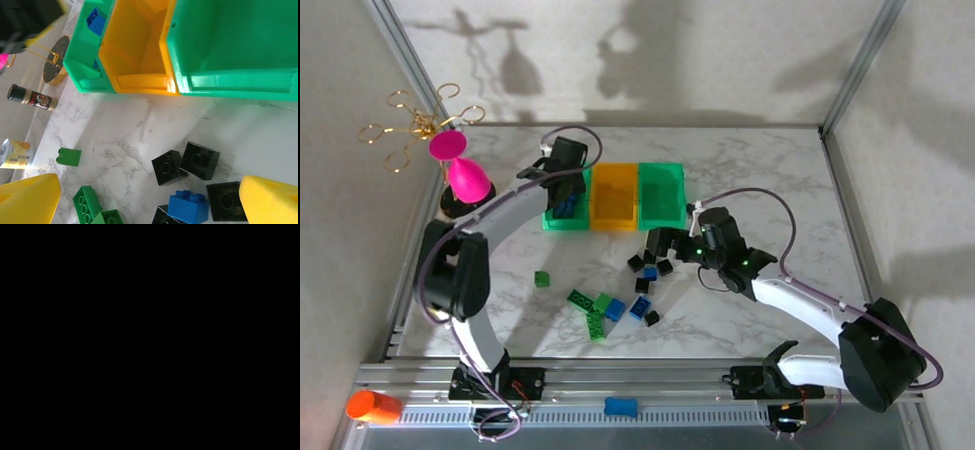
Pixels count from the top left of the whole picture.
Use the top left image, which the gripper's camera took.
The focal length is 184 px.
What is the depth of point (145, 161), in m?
0.264
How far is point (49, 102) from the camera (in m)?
0.483
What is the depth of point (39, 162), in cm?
46.8
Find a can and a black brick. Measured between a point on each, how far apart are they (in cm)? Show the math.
Can: at (14, 154), depth ≈ 46.5 cm
Black brick: at (164, 217), depth ≈ 19.8 cm
Offset in the image plane ≈ 36.2 cm
Depth offset = 46.5 - 19.8 = 26.7 cm
Total distance = √(offset in the image plane² + depth offset²) = √(36.2² + 26.7²) = 45.0 cm
